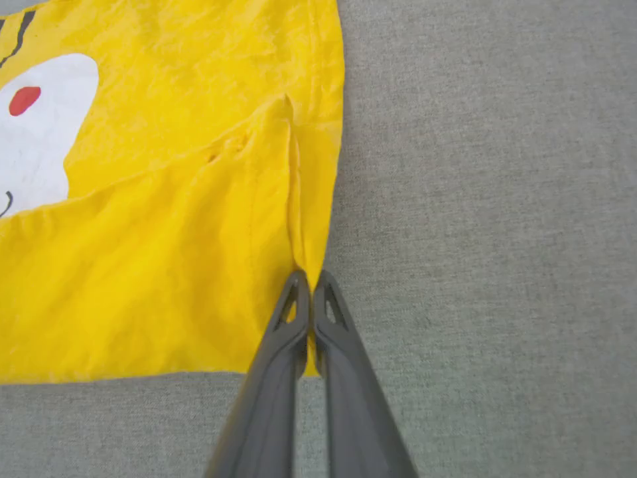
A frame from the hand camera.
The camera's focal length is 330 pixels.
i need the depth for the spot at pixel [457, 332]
Approximately 13.5 centimetres
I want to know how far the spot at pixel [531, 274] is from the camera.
Approximately 13.7 centimetres
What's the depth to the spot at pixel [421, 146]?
Approximately 15.4 centimetres
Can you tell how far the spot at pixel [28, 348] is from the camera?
Approximately 14.0 centimetres
